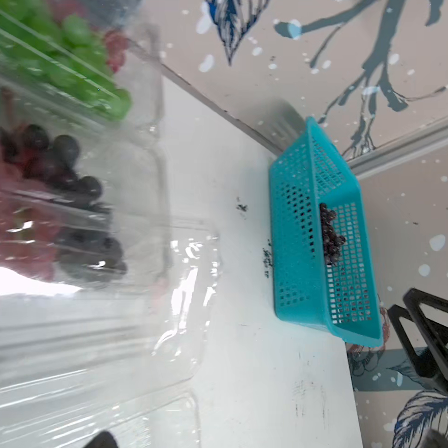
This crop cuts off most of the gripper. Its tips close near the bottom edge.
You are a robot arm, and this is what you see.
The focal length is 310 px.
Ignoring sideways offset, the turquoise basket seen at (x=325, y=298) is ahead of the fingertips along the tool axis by 29.9 centimeters.
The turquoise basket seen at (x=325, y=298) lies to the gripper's right.
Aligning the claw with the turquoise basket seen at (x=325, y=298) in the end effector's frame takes 8.0 centimeters right and 13.8 centimeters down.
